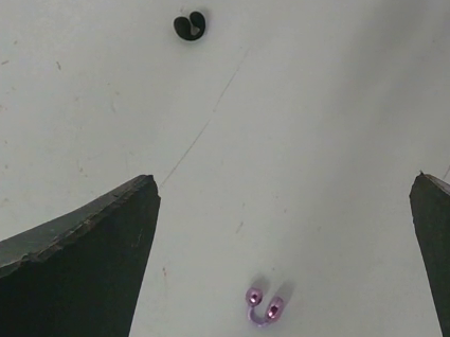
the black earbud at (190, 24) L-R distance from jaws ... Left by 7.9 cm.
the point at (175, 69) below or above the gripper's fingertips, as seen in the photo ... Above.
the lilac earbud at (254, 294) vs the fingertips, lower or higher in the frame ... Lower.
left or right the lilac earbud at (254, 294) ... Left.
